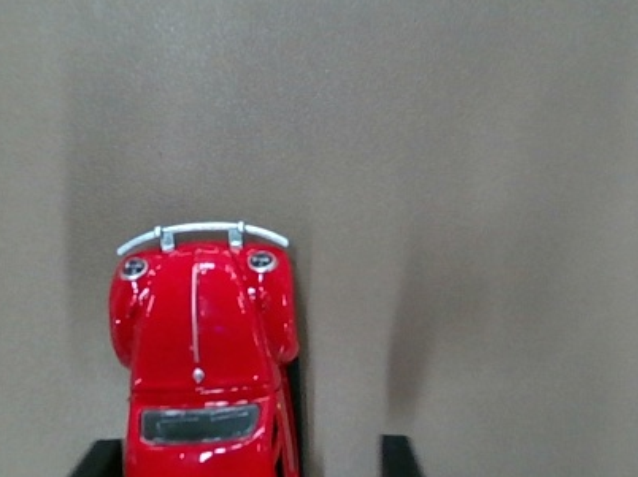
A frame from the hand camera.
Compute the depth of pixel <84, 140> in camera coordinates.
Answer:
6.2 inches
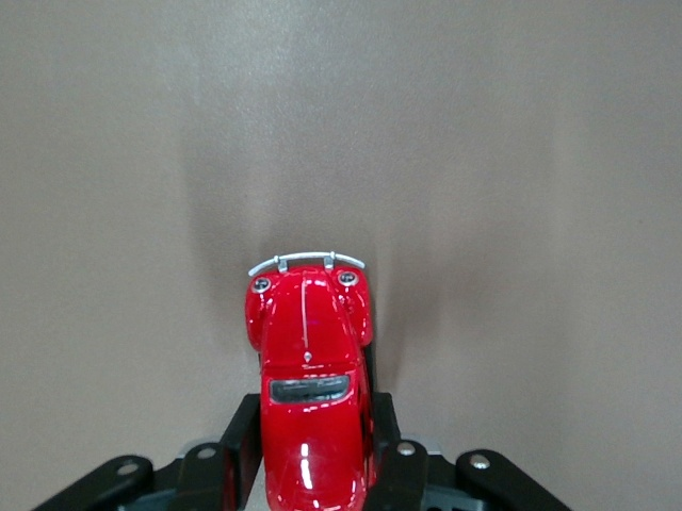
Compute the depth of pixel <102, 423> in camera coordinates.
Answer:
6.8 inches
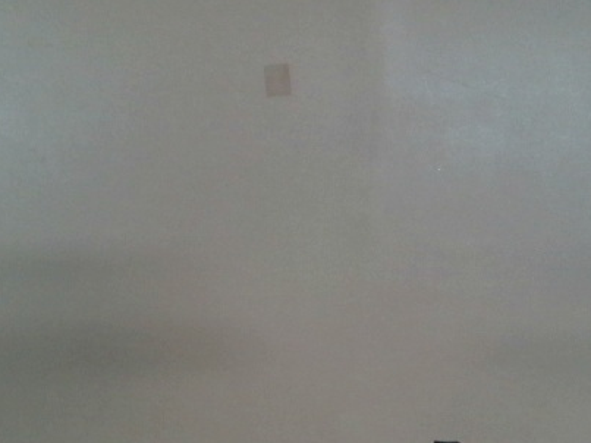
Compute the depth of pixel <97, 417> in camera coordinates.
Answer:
22.3 inches
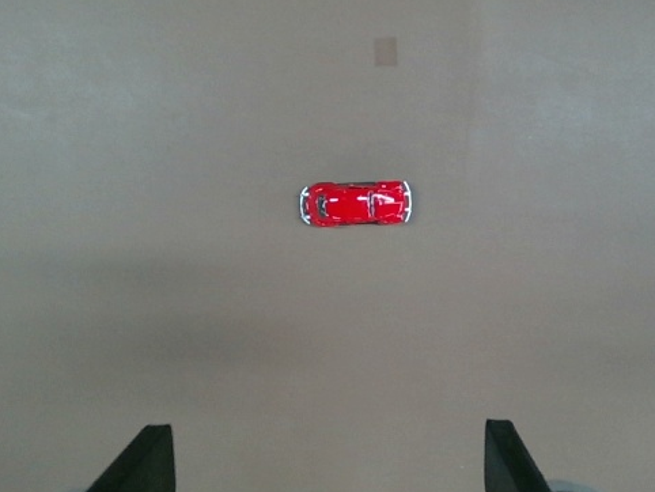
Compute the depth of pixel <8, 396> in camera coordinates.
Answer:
24.6 inches
